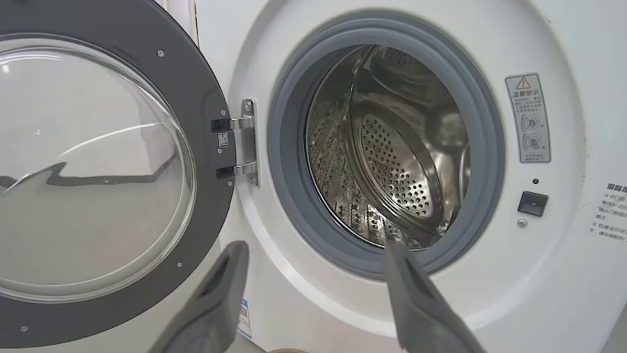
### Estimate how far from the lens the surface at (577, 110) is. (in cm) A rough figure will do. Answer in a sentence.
Its depth is about 29 centimeters.

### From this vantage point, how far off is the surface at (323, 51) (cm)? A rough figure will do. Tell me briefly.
Around 45 centimeters.

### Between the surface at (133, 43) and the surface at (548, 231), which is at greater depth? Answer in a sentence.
The farther one is the surface at (133, 43).

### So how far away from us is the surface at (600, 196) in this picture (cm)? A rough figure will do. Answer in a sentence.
I'd say 29 centimeters.

